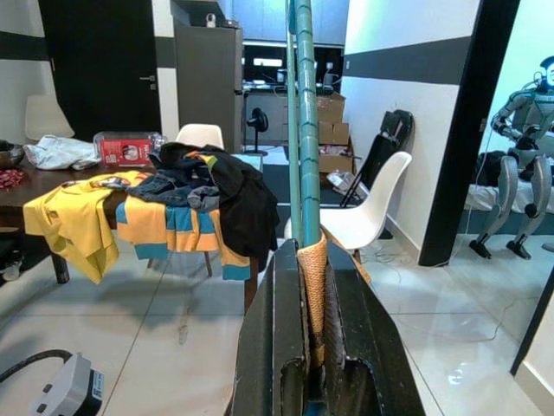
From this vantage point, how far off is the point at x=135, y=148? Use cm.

123.0 centimetres

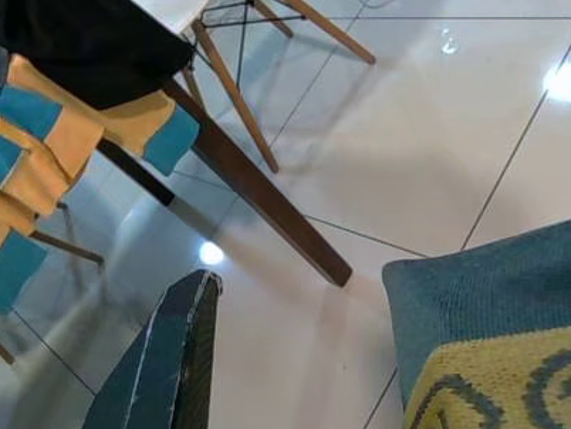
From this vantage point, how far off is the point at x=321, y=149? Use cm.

126.4 centimetres

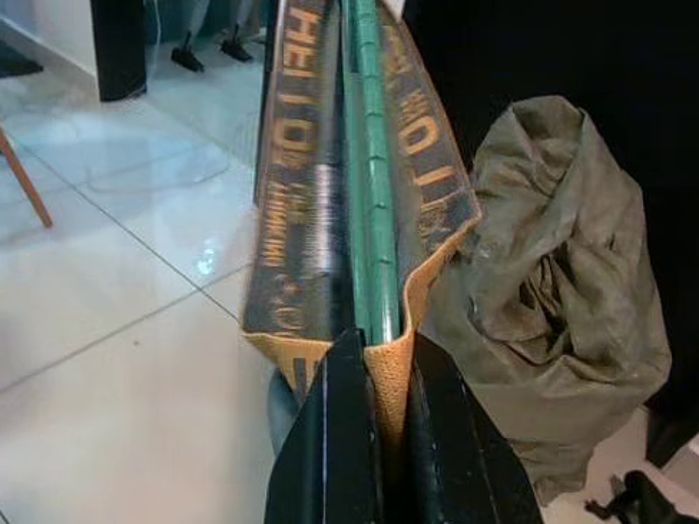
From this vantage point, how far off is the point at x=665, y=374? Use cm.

88.4 centimetres

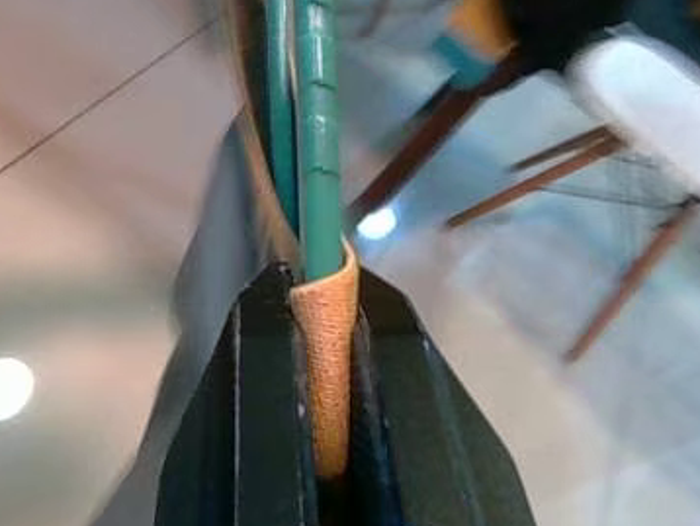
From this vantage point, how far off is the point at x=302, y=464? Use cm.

6.9 centimetres

